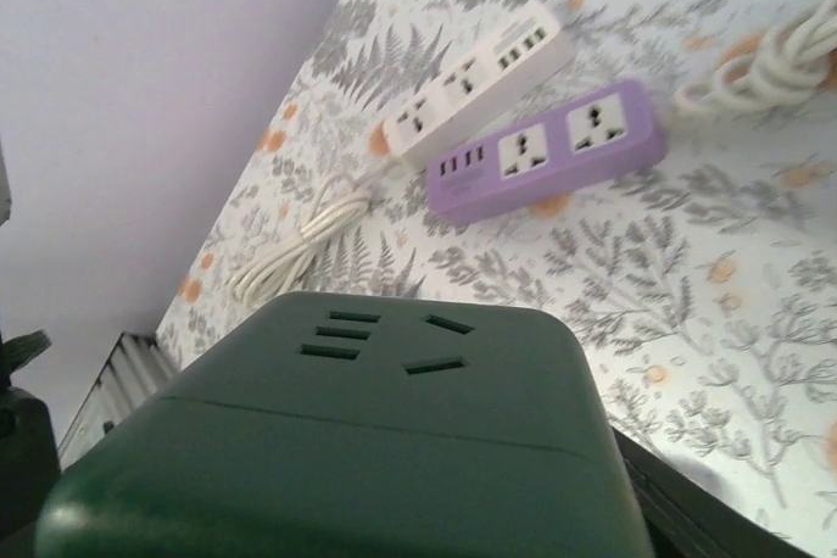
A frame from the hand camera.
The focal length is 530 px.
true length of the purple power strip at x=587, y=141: 15.7 centimeters
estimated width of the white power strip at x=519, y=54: 5.6 centimeters
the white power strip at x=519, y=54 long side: 15.8 centimeters
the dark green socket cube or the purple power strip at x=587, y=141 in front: the dark green socket cube
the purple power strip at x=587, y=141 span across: 5.6 centimeters
